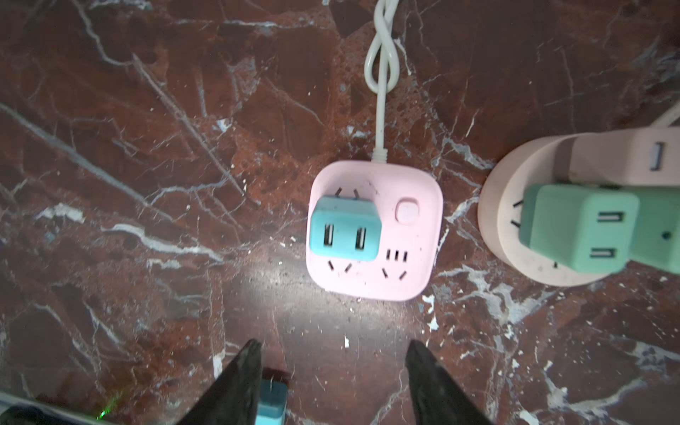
[request] Need the closer of the blue plug near <344, 234> and the spot at <120, 91> to the camera.
[a] the blue plug near <344, 234> [b] the spot at <120, 91>
[reply] a
[request] How far is the round beige strip near <502, 205> from where the picture was taken?
[a] 7.1cm [b] 11.0cm [c] 4.6cm [d] 16.9cm
[reply] d
[request] Looking at this photo, what's the depth of the spot at <351, 237>?
[a] 27.0cm [b] 6.7cm [c] 13.4cm
[reply] c
[request] How far does the spot at <569, 282> lie from the point of view of this shot?
[a] 17.4cm [b] 4.2cm [c] 8.5cm [d] 35.5cm
[reply] a
[request] Give me the depth of the pink power strip near <404, 283>.
[a] 18.6cm [b] 11.8cm [c] 7.4cm [d] 29.3cm
[reply] a
[request] Tell me the distance from the camera to the spot at <74, 303>.
[a] 63.9cm [b] 40.6cm [c] 25.9cm [d] 16.5cm
[reply] c
[request] What's the distance to the spot at <377, 193> from the camera position?
[a] 17.4cm [b] 37.4cm
[reply] a
[request] Does the spot at <273, 238> sit beyond the 16cm mark from the camera?
[a] Yes [b] No
[reply] a
